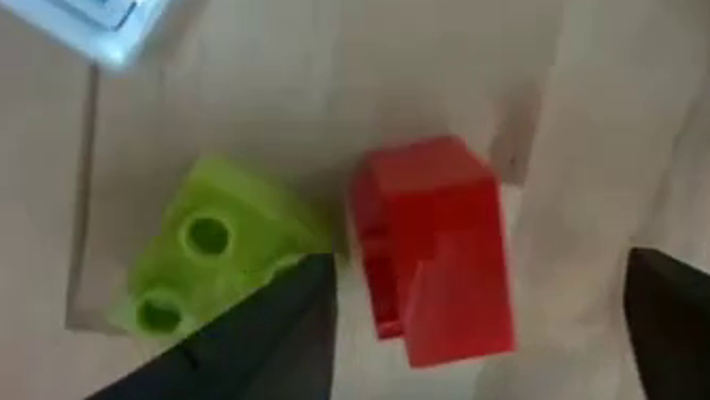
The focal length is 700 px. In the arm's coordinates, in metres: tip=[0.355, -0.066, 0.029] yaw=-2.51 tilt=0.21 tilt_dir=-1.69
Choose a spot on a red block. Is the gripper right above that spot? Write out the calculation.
Red block: at (426, 188)
Going straight down, the gripper lands at: (485, 272)
Error right in the image ≈ -0.010 m
Error up in the image ≈ 0.015 m
Image right, in the arm's axes = (cos(yaw), sin(yaw)) = (cos(-2.51), sin(-2.51)) = (-0.807, -0.590)
Image up, in the arm's axes = (-sin(yaw), cos(yaw)) = (0.590, -0.807)
Move = error right × image right + error up × image up = -0.010 × (-0.807, -0.590) + 0.015 × (0.590, -0.807) = (0.017, -0.006) m
Target = tip + move = (0.355, -0.066) + (0.017, -0.006) = (0.372, -0.072) m
Length of the move = √(0.017² + (-0.006)²) = 0.018 m
Lined up (within 0.02 m)? 0.018 < 0.02, so yes
